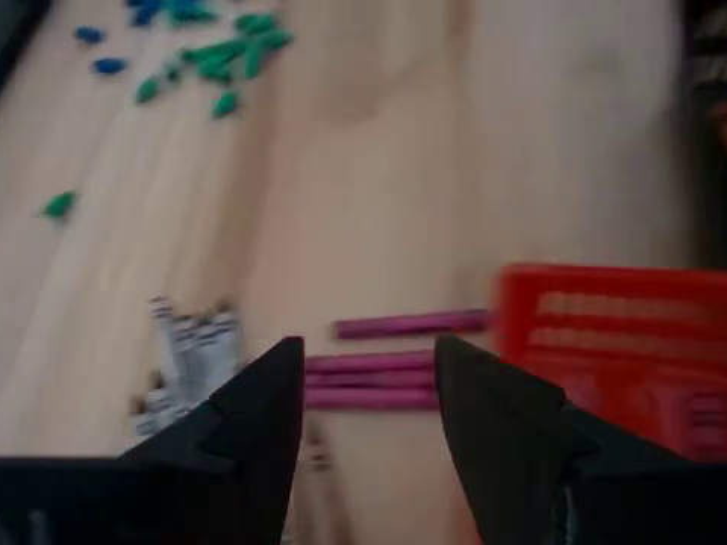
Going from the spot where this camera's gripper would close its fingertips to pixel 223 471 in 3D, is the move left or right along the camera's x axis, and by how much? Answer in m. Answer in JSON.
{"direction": "left", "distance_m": 0.018}

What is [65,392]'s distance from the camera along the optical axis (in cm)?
25.6

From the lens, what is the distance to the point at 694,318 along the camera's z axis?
0.601 feet

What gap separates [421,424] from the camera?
0.216 metres

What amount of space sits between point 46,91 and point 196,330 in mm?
295

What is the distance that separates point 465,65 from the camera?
1.033ft

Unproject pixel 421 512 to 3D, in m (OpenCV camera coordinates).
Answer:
(0.023, 0.098, 0.200)

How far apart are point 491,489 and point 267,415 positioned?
3.9cm

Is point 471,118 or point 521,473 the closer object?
point 521,473

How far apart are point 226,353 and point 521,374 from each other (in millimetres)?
184

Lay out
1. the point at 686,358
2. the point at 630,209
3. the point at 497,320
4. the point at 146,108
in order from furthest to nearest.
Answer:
the point at 146,108 → the point at 630,209 → the point at 686,358 → the point at 497,320

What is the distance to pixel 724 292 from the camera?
0.558ft

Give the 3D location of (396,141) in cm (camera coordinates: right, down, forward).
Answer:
(1.9, -7.8, 29.6)

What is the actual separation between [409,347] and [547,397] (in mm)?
157

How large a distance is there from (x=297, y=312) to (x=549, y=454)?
0.198 m

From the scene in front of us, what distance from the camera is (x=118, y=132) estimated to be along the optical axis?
35.2cm

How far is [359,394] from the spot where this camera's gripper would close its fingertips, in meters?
0.116

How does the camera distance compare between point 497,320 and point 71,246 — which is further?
point 71,246

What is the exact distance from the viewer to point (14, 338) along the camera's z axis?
0.917 feet

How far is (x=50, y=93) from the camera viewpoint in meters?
0.395

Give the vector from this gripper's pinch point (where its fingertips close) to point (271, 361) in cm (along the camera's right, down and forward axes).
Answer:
(-2.0, -0.4, -2.1)

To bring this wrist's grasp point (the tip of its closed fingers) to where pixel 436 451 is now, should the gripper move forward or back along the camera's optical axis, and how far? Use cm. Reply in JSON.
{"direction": "forward", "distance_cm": 10.0}

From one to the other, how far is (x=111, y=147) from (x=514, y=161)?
0.276 meters

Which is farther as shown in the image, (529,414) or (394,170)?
(394,170)

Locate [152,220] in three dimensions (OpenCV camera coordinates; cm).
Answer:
(-13.5, -3.3, 30.4)

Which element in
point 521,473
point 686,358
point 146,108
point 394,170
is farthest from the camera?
point 146,108

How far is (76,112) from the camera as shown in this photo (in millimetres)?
375
